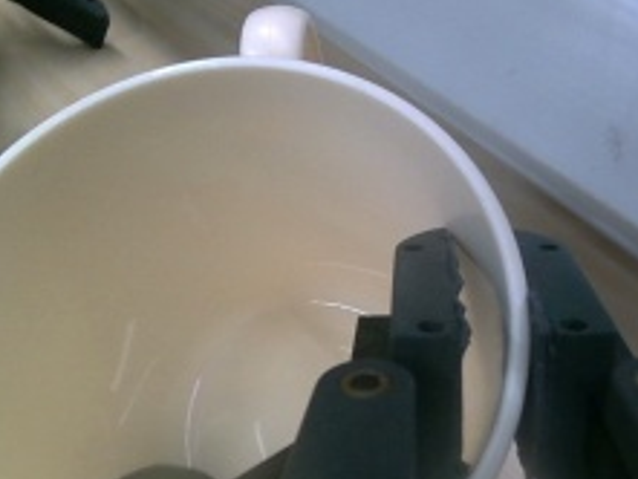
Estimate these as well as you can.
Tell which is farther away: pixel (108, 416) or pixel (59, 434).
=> pixel (108, 416)
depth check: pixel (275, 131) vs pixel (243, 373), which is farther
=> pixel (243, 373)
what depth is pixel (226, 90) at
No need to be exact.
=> about 129 mm
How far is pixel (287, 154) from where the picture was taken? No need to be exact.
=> about 148 mm
